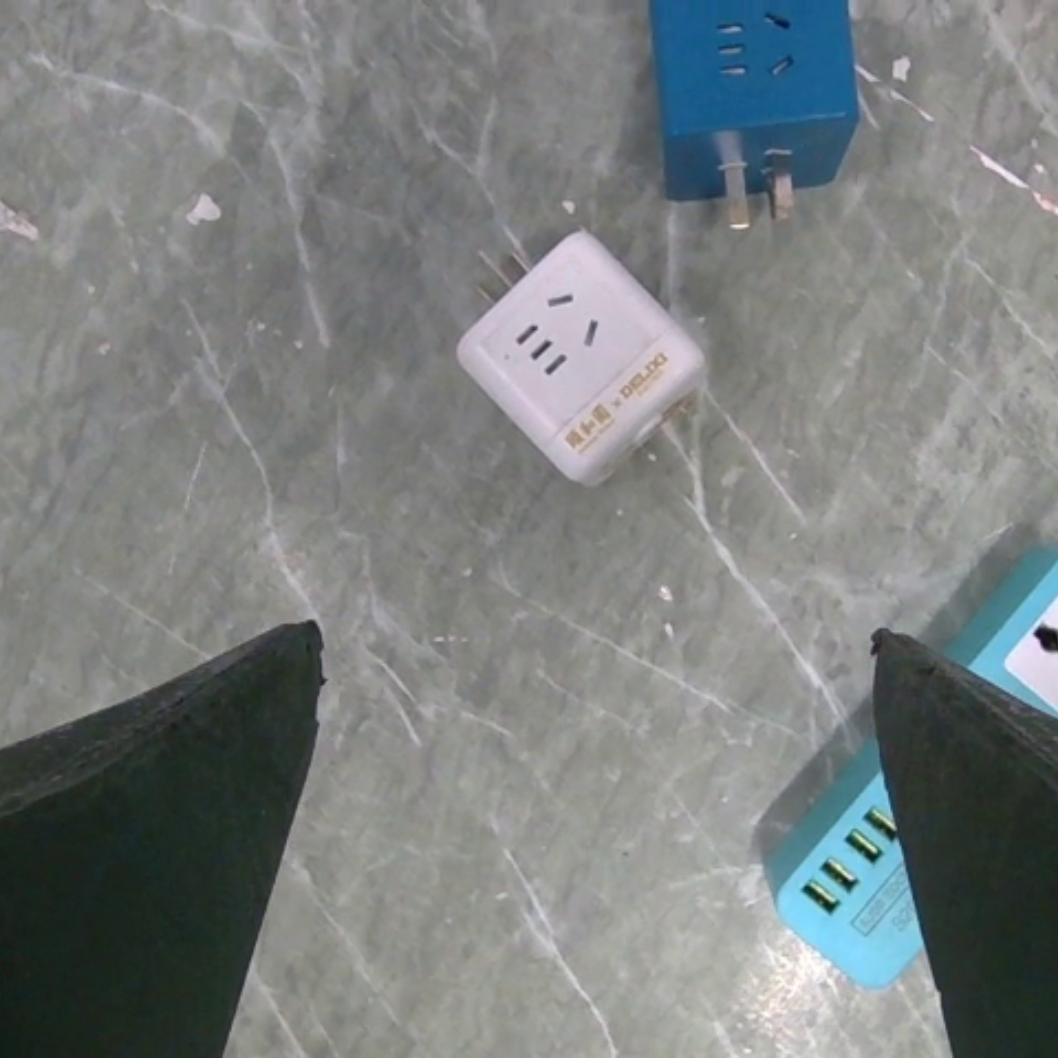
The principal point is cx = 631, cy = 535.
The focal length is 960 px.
how far is the white cube socket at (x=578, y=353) from the camera along each axis (x right, y down, z forward)? give three numbers in cm. (-1.6, -5.5, 28.7)
so where's the blue cube plug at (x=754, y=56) relative to the camera? x, y, z please, in cm, axes x right, y down, z forward. (3.6, -14.2, 28.2)
